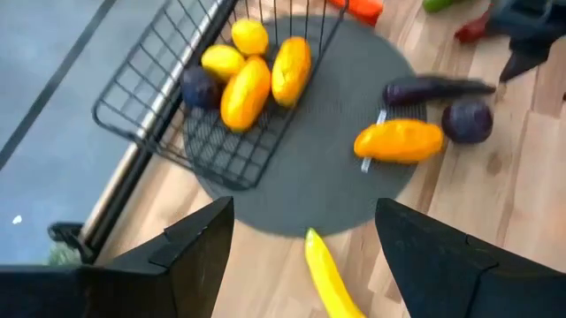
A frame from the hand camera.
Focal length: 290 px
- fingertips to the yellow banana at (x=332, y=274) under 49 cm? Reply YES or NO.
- YES
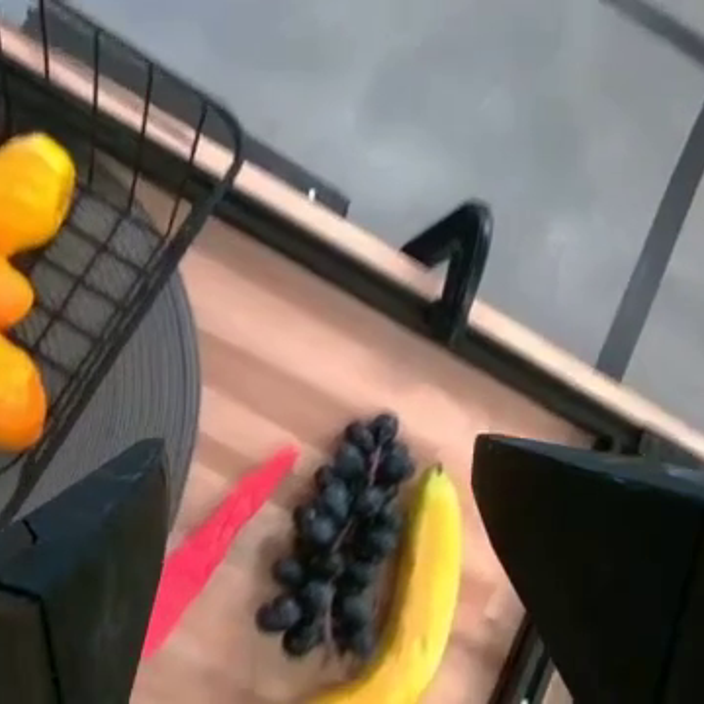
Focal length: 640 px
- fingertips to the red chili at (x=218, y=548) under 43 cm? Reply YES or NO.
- YES
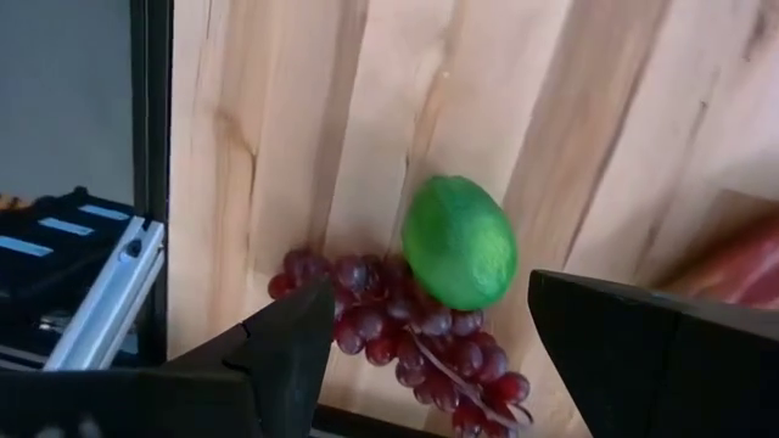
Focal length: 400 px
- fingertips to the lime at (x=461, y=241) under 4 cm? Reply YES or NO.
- NO
